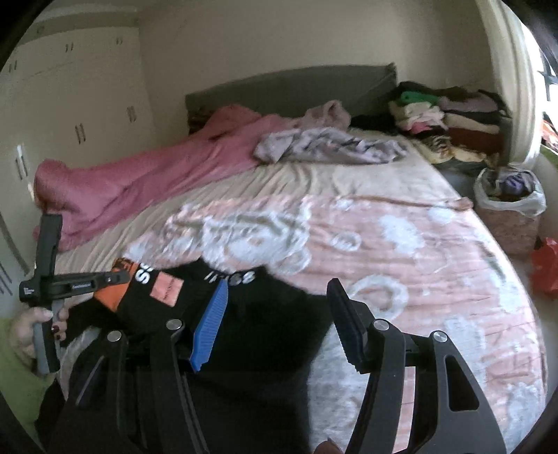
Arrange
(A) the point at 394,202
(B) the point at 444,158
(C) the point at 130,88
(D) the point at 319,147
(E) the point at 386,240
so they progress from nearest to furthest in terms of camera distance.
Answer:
1. (E) the point at 386,240
2. (A) the point at 394,202
3. (D) the point at 319,147
4. (B) the point at 444,158
5. (C) the point at 130,88

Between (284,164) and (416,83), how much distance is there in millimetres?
1266

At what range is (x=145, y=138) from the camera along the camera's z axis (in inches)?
87.23

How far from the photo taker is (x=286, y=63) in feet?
5.294

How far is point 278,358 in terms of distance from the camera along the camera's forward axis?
0.747 feet

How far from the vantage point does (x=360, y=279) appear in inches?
12.93

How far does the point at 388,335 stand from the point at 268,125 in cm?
156.4

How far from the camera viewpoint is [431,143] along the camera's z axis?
104.9 cm

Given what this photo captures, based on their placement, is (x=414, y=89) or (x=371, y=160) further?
(x=414, y=89)

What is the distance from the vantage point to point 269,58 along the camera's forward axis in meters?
1.614

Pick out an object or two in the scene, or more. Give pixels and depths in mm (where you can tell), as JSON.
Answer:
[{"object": "pink blanket", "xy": [133, 182], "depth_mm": 833}, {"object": "crumpled lilac garment", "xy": [324, 147], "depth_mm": 873}, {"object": "lined basket", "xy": [509, 206]}, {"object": "socks", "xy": [150, 290]}, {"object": "black garment", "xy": [265, 314], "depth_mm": 291}, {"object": "red bag", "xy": [546, 265]}]

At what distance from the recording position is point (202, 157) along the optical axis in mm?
933

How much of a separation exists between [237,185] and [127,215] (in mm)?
513

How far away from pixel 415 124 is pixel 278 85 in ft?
3.998

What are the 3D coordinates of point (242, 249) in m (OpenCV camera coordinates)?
(-0.073, 0.042, 0.441)

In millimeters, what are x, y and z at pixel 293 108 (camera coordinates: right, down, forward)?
(140, -1038, 1633)

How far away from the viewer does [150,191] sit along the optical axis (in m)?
0.825

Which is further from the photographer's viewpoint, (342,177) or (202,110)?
(202,110)
